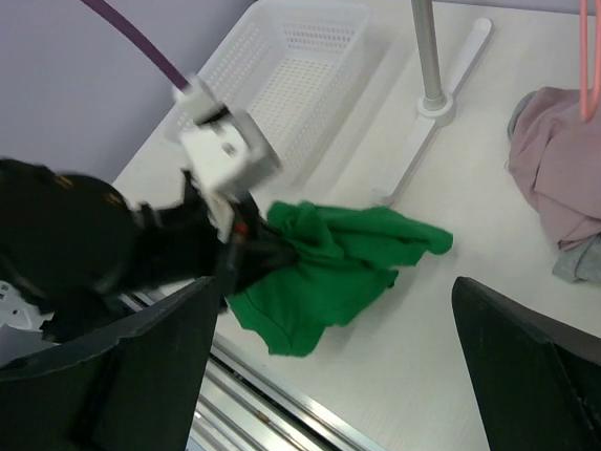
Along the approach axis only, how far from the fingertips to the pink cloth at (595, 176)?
9.8 in
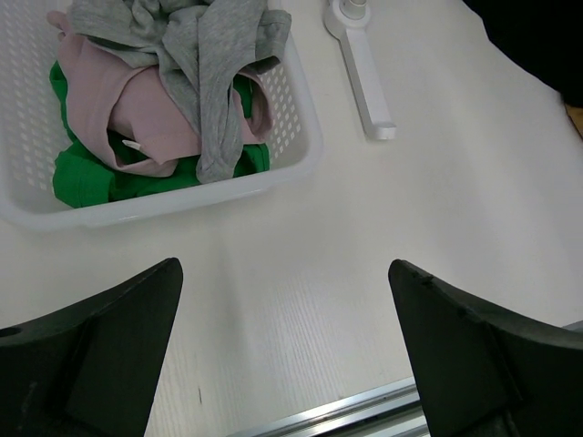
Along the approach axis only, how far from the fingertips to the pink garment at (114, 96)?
7.6 in
